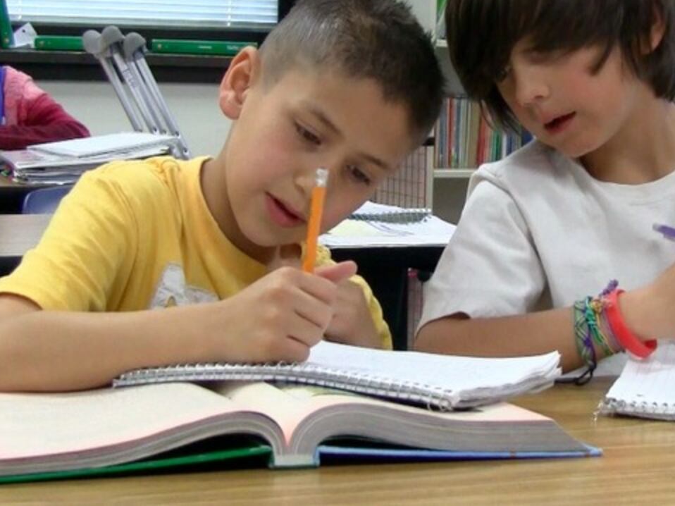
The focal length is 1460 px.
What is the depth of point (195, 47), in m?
4.699
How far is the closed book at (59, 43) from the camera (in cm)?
449.6
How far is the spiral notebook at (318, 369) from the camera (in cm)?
93.9
